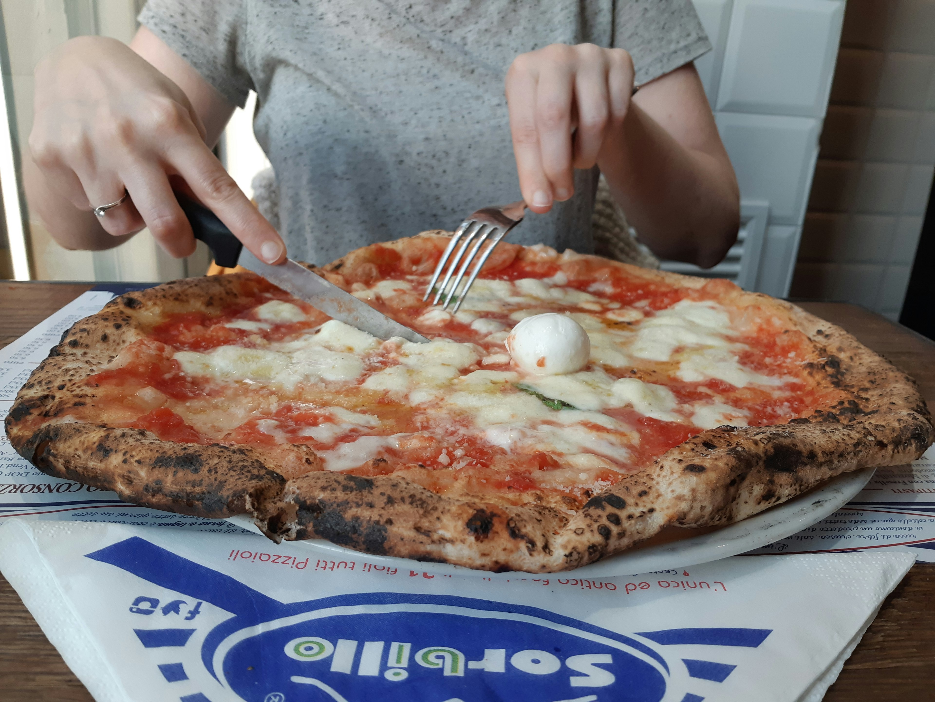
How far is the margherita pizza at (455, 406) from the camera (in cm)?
32.0
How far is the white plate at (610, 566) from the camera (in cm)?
25.8
